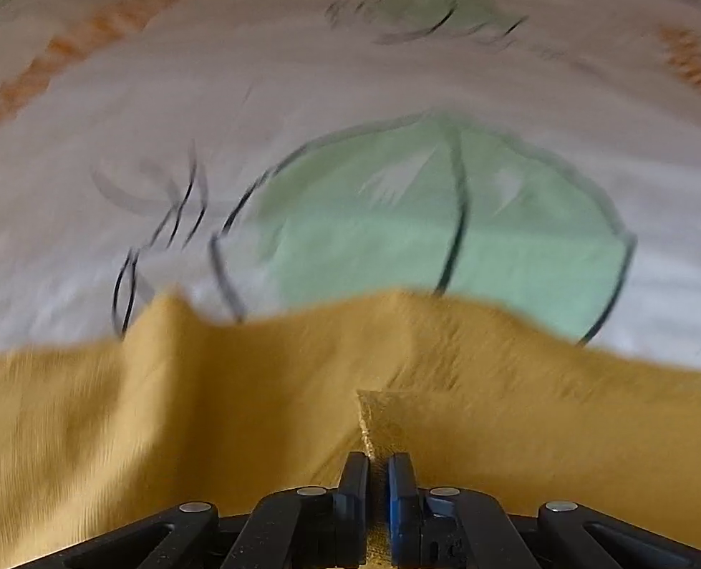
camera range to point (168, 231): 11.1 inches
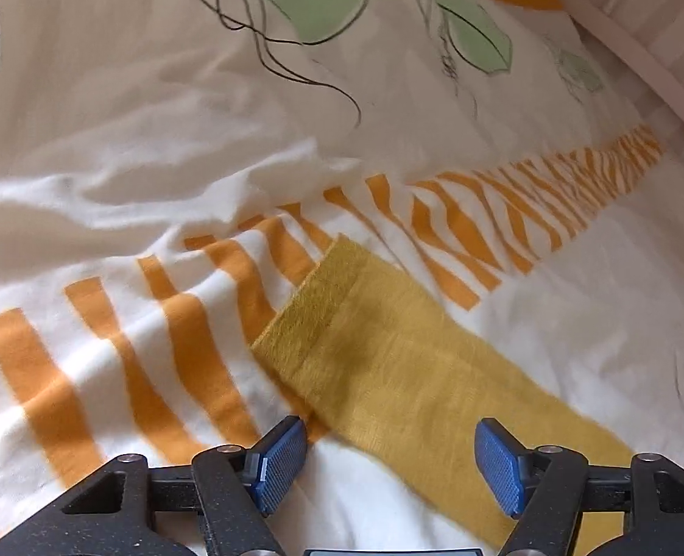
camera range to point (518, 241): 11.7 inches
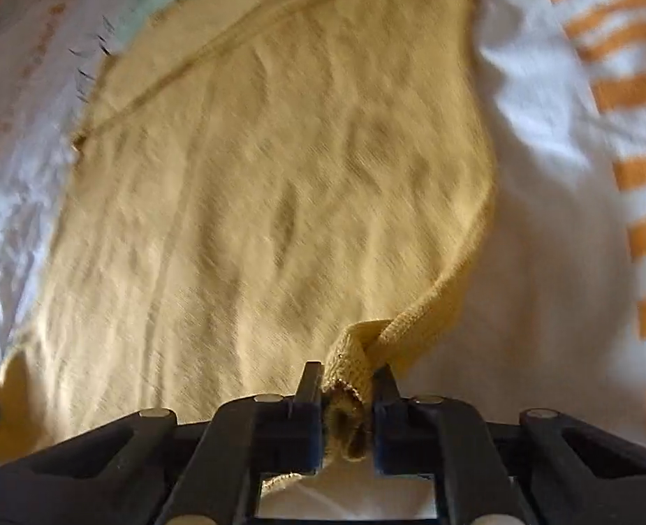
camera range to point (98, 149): 17.1 inches
